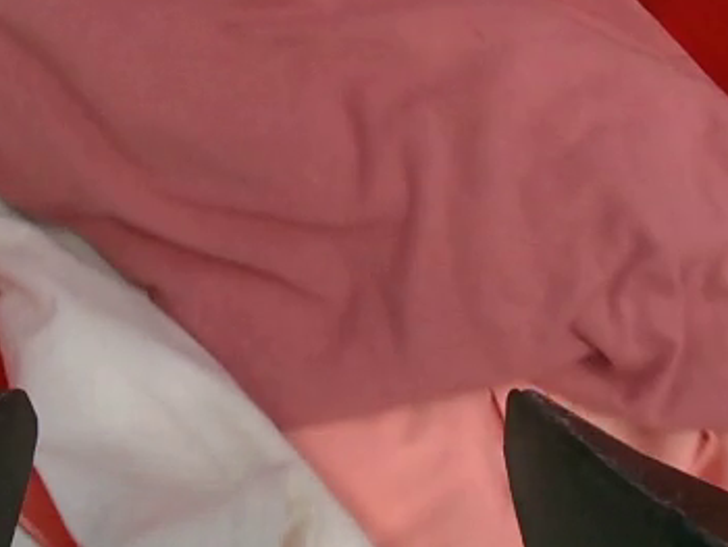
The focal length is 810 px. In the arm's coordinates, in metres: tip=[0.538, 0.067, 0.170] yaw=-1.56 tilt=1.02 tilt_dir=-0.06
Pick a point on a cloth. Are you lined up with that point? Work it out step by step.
Cloth: at (179, 487)
Where the gripper would land, going straight down: (242, 412)
Error right in the image ≈ -0.017 m
Error up in the image ≈ -0.020 m
Image right, in the arm's axes = (cos(yaw), sin(yaw)) = (cos(-1.56), sin(-1.56)) = (0.011, -1.000)
Image up, in the arm's axes = (-sin(yaw), cos(yaw)) = (1.000, 0.011)
Move = error right × image right + error up × image up = -0.017 × (0.011, -1.000) + (-0.020) × (1.000, 0.011) = (-0.020, 0.017) m
Target = tip + move = (0.538, 0.067) + (-0.020, 0.017) = (0.518, 0.084) m
Length of the move = √((-0.020)² + 0.017²) = 0.026 m
Lined up (within 0.02 m)? 0.026 ≥ 0.02, so no
